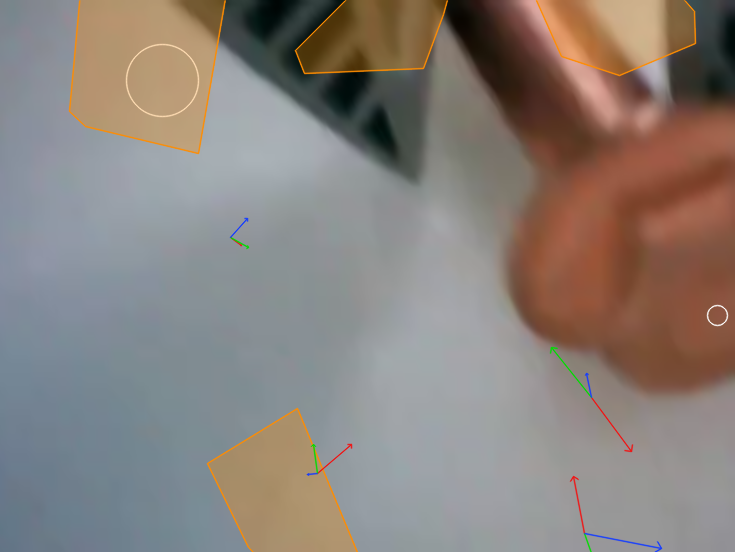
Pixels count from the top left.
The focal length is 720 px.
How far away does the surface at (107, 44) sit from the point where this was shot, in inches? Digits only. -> 5.1
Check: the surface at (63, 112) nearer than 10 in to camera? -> yes
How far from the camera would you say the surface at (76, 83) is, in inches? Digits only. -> 5.2
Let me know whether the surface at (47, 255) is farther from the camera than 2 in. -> yes
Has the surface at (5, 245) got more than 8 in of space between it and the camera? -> no
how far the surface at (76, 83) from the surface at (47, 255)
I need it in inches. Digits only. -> 1.3
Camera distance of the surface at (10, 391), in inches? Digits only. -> 6.1
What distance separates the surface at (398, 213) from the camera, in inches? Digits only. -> 5.6
